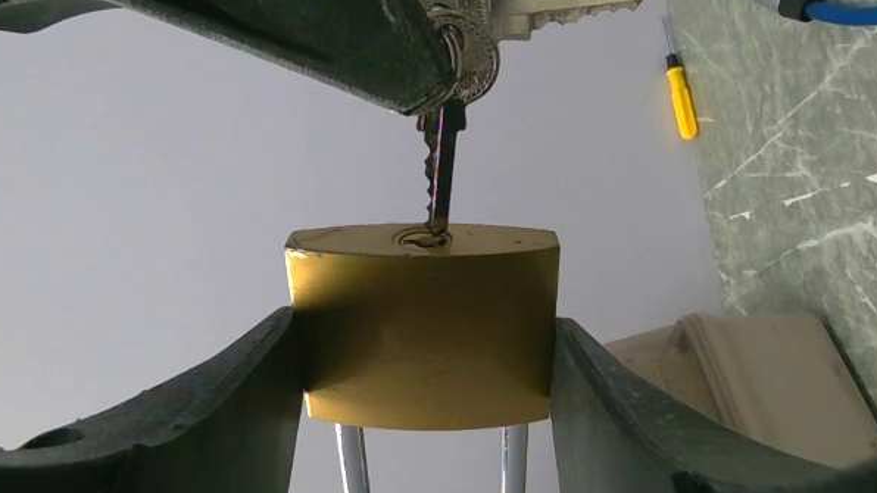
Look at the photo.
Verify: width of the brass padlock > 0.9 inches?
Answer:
Yes
